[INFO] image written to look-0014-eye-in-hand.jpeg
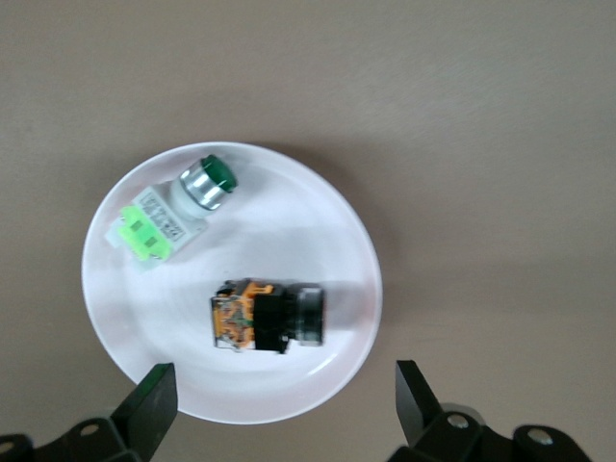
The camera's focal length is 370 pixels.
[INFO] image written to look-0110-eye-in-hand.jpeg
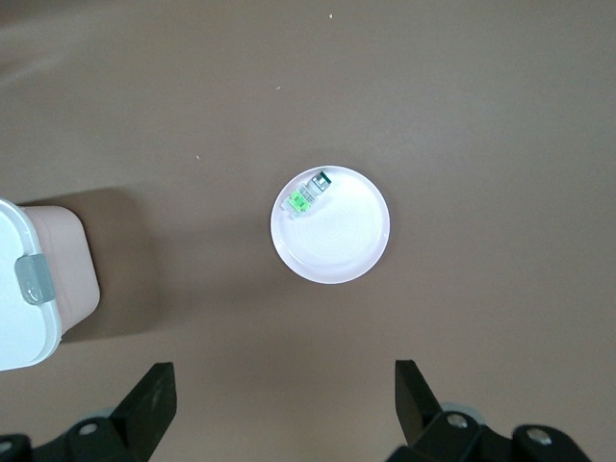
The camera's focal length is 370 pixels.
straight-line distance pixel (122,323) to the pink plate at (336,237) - 16 in
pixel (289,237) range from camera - 24 in
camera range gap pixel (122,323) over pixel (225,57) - 3 in
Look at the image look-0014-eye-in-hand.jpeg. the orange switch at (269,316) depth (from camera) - 8 in
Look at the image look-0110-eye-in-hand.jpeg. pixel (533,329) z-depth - 23 in
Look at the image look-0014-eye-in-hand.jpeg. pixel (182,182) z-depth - 8 in
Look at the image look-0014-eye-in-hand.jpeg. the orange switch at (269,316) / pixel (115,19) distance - 7 in
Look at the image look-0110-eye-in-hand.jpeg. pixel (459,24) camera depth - 21 in
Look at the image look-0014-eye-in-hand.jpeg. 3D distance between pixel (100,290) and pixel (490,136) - 10 in
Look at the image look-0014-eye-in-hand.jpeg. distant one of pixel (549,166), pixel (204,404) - Pixel (204,404)
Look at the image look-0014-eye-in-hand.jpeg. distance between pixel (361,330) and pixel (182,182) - 5 in
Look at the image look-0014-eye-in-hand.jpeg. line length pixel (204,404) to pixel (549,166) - 10 in
